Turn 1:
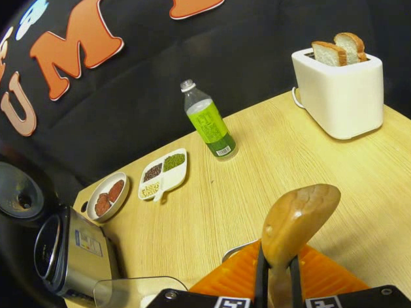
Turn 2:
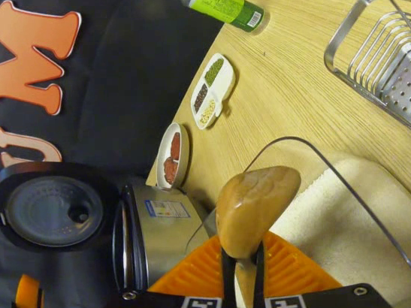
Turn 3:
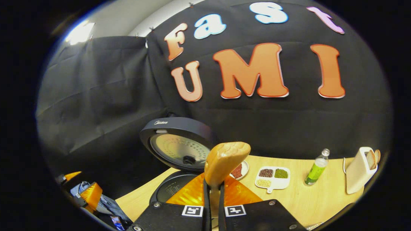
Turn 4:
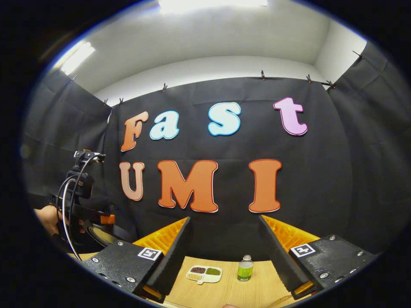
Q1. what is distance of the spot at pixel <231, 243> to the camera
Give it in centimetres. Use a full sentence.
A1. Along the camera's viewing axis, the spot at pixel <231, 243> is 57.2cm out.

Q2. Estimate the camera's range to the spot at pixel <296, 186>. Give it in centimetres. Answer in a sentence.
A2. The distance from the camera to the spot at pixel <296, 186> comes out to 54.5cm.

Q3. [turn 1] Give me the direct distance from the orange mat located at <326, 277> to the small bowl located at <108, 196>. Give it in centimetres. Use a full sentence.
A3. From the orange mat located at <326, 277> to the small bowl located at <108, 196> it is 66.5cm.

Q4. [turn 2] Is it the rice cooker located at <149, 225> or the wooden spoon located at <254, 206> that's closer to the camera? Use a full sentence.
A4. Of the two, the rice cooker located at <149, 225> and the wooden spoon located at <254, 206>, the one nearest the camera is the wooden spoon.

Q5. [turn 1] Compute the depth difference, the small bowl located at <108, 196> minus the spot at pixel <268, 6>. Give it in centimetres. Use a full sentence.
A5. The difference in camera distance, the small bowl located at <108, 196> minus the spot at pixel <268, 6>, is 17.9cm.

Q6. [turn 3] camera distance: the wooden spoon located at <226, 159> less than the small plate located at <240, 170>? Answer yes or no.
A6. yes

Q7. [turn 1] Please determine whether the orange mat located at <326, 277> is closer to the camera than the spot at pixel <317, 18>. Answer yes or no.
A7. yes

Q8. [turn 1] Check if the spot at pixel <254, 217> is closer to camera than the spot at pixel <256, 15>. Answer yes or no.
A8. yes

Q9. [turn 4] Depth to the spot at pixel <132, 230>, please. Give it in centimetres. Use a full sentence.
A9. The spot at pixel <132, 230> has a depth from the camera of 66.5cm.

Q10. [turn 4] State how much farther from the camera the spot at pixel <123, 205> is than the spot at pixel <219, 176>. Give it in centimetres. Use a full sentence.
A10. Along the viewing axis, the spot at pixel <123, 205> lies beyond the spot at pixel <219, 176> by 14.6cm.

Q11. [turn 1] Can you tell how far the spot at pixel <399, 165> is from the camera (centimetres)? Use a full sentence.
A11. By my estimate, the spot at pixel <399, 165> is 22.9cm from the camera.

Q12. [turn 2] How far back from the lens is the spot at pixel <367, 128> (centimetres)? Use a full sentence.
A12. Along the camera's viewing axis, the spot at pixel <367, 128> is 19.1cm out.

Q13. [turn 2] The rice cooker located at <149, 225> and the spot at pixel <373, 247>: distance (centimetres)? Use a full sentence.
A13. The estimated distance from the spot at pixel <373, 247> to the rice cooker located at <149, 225> is 25.6cm.

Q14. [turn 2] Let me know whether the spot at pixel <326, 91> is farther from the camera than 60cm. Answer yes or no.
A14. no

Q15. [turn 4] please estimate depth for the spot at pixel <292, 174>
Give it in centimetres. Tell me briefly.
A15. The scene depth at the spot at pixel <292, 174> is 56.4cm.

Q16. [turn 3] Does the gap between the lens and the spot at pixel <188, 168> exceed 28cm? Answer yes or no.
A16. yes

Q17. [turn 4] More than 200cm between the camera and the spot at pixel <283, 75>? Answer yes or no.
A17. no

